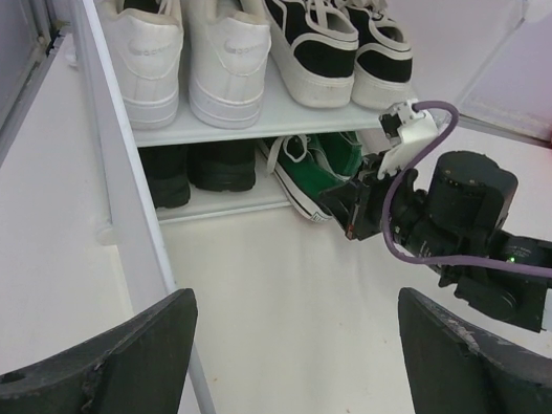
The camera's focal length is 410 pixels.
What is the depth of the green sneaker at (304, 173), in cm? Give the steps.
Real span ≈ 7.4 cm
Edge pixels: (283, 187), (327, 160)
Apparent span = sqrt((327 - 283)^2 + (187 - 160)^2) = 52 px
Depth = focal length * real span / apparent span = 410 * 7.4 / 52 = 58.3 cm
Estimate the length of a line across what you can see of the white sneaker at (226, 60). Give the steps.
Real span ≈ 7.0 cm
Edge pixels: (192, 61), (267, 60)
Apparent span = sqrt((267 - 192)^2 + (61 - 60)^2) = 75 px
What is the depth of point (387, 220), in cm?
43.4
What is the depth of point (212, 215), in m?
0.54
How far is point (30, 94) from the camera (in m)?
0.57
